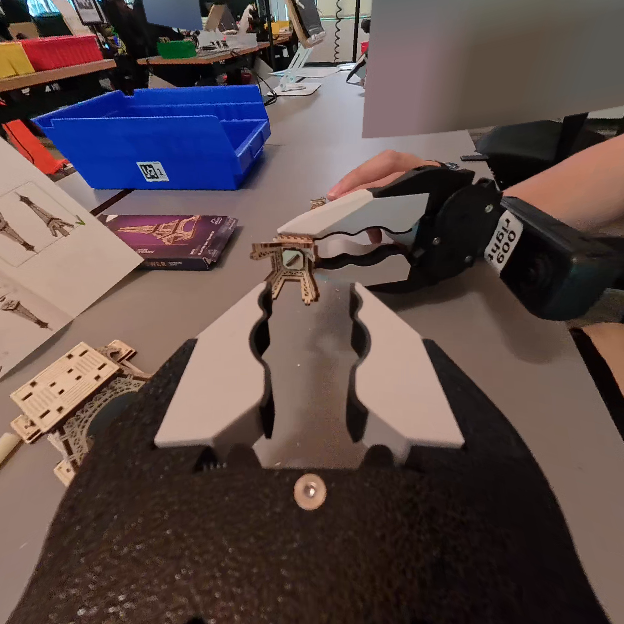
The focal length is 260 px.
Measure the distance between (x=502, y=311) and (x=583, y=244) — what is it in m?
0.11

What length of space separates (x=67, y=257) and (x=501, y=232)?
38.0 centimetres

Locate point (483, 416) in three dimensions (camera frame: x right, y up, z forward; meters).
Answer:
(0.045, -0.027, 0.068)

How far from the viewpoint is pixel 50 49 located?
4.332 feet

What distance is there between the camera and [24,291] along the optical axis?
0.23 meters

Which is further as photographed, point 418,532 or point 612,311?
point 612,311

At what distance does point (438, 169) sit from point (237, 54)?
3565 mm

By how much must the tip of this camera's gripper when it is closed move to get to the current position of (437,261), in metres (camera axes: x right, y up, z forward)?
(0.099, 0.026, 0.053)

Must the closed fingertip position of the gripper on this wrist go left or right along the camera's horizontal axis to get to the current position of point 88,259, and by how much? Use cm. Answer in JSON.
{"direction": "left", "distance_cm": 22.4}

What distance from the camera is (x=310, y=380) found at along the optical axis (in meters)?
0.20

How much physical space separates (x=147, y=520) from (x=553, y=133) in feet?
5.42

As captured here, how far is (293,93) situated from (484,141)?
812mm

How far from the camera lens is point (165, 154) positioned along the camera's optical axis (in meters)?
0.39

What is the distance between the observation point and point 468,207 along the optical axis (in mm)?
183

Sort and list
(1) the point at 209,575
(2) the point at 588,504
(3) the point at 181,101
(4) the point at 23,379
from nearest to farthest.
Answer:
(1) the point at 209,575, (2) the point at 588,504, (4) the point at 23,379, (3) the point at 181,101

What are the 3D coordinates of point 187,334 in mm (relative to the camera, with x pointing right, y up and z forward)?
(-113, -20, 237)

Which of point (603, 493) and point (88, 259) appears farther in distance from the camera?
point (88, 259)

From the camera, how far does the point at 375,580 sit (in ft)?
0.13

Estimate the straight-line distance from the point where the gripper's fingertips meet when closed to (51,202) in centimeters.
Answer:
27.8

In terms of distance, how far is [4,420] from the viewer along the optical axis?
191 mm

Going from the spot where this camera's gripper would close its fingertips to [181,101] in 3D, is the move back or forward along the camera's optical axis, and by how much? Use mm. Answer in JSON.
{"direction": "forward", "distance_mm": 355}

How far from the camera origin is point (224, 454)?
0.211ft

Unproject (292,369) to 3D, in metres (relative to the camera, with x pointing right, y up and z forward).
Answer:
(-0.015, -0.046, 0.209)

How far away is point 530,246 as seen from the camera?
16.2 centimetres

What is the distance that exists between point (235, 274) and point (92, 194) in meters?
0.36

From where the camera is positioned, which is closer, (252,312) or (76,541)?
(76,541)

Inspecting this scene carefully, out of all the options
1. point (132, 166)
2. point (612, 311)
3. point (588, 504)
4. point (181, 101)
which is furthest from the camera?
point (612, 311)
